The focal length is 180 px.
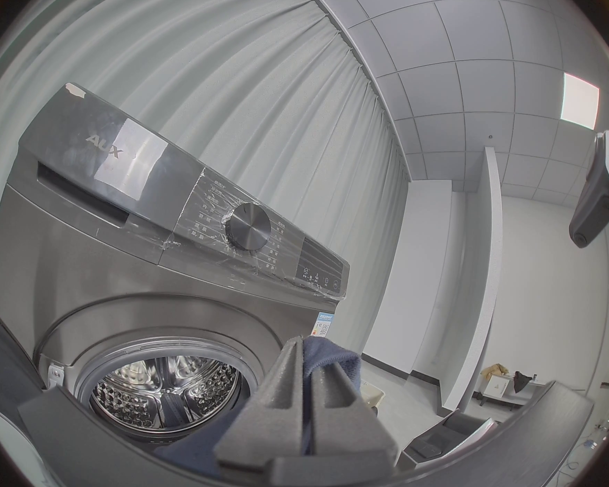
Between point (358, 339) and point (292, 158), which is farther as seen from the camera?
point (358, 339)

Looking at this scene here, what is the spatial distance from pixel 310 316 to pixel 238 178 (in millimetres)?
652

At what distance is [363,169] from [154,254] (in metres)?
1.728

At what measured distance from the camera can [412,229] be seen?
2549 mm

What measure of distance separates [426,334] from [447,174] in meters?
2.466

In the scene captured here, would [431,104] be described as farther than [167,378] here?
Yes

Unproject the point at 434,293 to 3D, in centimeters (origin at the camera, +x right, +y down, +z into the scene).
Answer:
(176.1, 67.8, 206.4)

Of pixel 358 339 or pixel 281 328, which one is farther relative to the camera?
pixel 358 339

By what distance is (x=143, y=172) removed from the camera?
0.137 metres

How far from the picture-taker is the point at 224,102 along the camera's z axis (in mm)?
603

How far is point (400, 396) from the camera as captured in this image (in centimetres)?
132.9

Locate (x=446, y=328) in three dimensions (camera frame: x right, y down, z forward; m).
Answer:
(1.934, 1.147, 1.898)

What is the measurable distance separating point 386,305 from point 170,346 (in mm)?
2646

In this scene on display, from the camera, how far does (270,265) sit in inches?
10.36

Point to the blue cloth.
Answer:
[331, 357]

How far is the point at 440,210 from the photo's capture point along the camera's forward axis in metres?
2.401

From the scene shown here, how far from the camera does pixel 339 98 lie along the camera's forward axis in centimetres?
123.6

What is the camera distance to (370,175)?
1695mm
